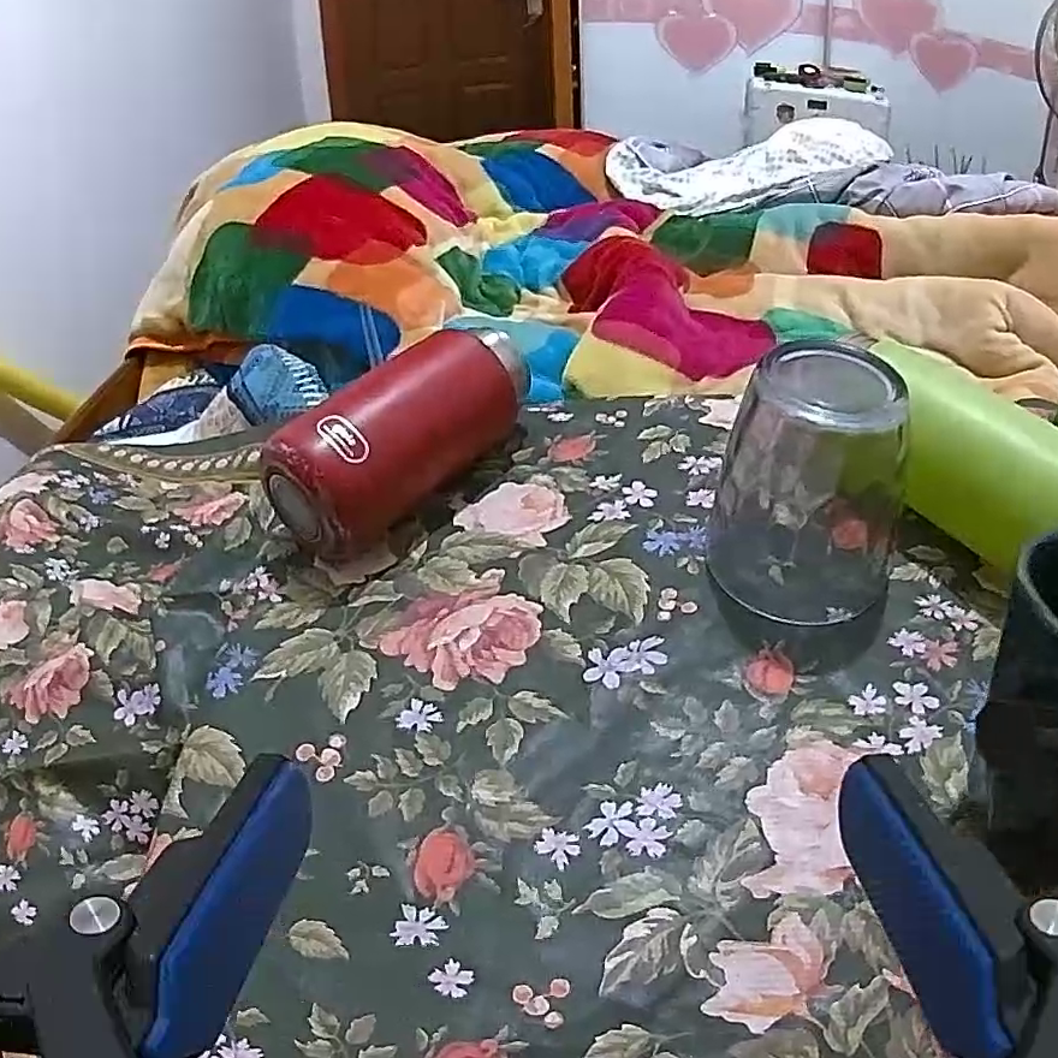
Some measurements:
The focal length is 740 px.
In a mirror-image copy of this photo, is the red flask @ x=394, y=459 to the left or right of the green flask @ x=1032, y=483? right
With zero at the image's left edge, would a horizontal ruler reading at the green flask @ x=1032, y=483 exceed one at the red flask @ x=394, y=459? yes
